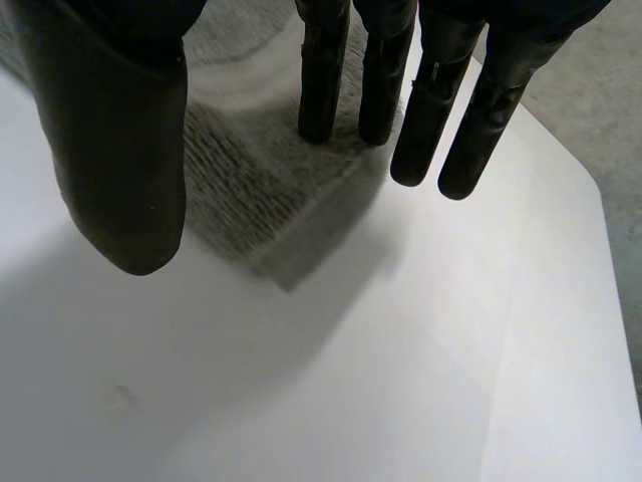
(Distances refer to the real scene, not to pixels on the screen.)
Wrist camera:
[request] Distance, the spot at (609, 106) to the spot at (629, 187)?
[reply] Around 127 millimetres.
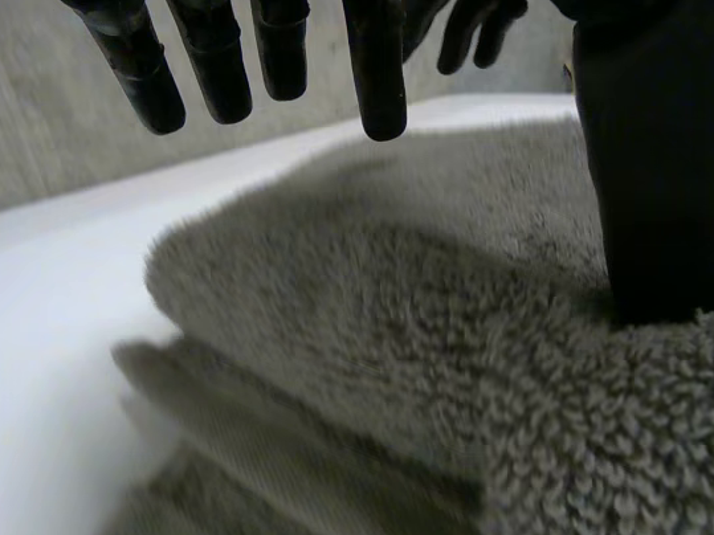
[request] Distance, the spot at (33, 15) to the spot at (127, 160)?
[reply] Around 163 millimetres.
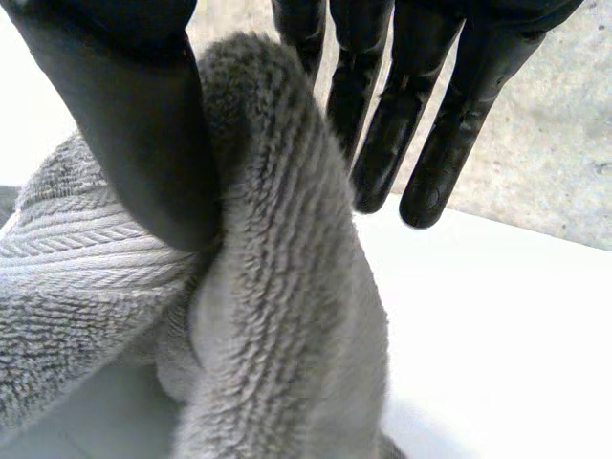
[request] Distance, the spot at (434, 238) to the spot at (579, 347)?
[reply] Around 202 millimetres.
